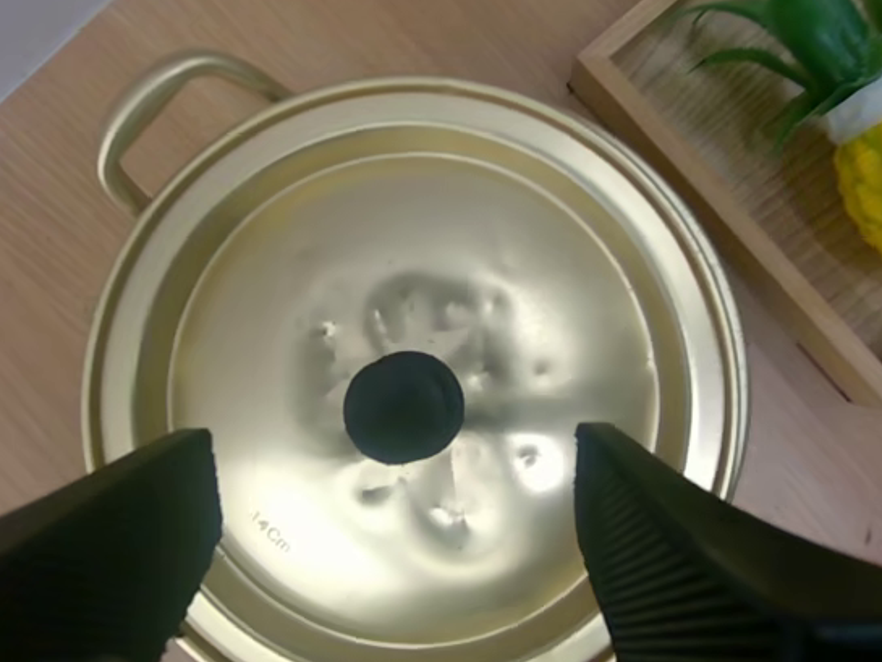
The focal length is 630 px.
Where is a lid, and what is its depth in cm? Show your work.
Location: (429, 219)
Endpoints: (83, 390), (746, 390)
Apparent span = 746 - 83 = 663 px
Actual span ≈ 17.3 cm
Depth = focal length · actual span / apparent span = 630 · 17.3 / 663 = 16.4 cm
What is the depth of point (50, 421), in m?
0.247
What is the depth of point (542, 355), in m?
0.165
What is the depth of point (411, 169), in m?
0.172
